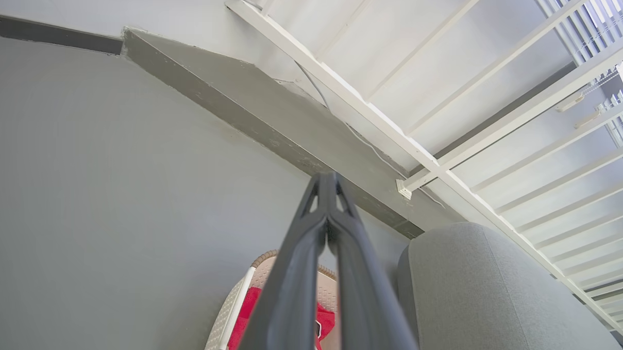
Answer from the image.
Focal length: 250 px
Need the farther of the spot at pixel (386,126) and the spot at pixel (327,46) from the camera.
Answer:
The spot at pixel (386,126) is further.
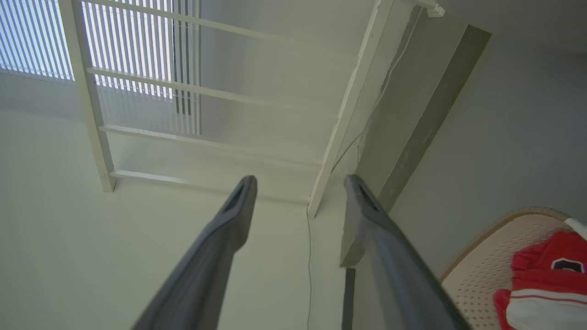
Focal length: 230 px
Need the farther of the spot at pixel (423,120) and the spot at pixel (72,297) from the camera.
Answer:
The spot at pixel (72,297) is further.
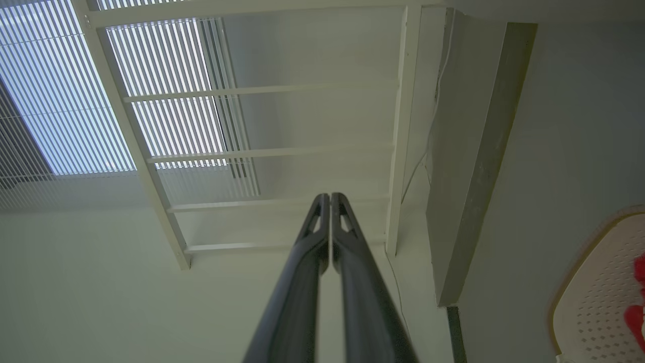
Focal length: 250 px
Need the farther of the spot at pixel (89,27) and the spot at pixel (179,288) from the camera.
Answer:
The spot at pixel (179,288) is further.
